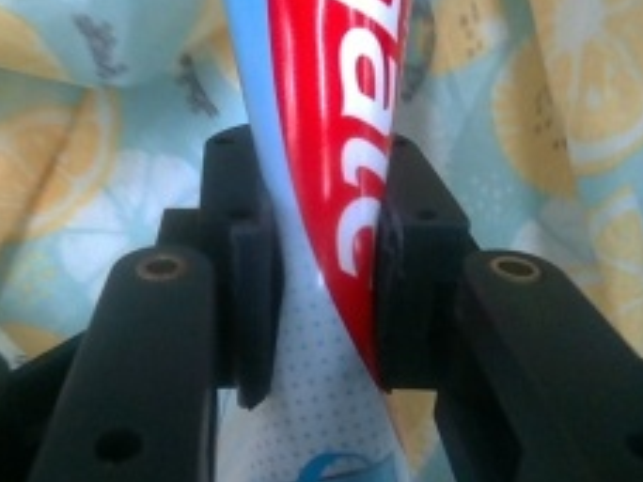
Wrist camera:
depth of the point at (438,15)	15.5 centimeters
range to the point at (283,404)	8.5 centimeters
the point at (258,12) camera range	8.0 centimeters
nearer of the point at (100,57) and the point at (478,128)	the point at (100,57)
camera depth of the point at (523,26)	15.8 centimeters
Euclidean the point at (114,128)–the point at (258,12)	7.7 centimeters
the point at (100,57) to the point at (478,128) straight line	9.0 centimeters
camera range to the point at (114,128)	14.4 centimeters
